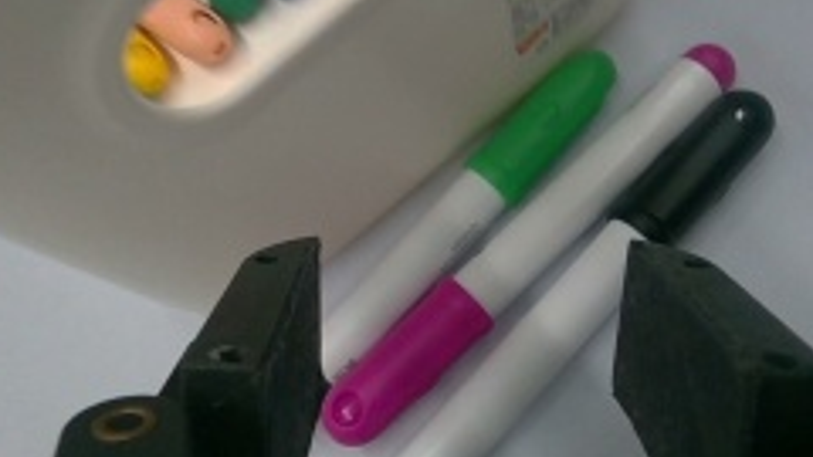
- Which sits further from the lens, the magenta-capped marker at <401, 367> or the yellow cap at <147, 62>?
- the yellow cap
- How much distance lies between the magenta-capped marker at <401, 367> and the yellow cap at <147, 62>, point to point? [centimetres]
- 12.3 cm
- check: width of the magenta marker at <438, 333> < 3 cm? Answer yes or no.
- yes
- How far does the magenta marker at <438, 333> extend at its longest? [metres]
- 0.136 m
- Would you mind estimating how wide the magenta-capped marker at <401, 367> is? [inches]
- 0.7 in
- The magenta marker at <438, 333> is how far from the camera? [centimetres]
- 17.6 cm
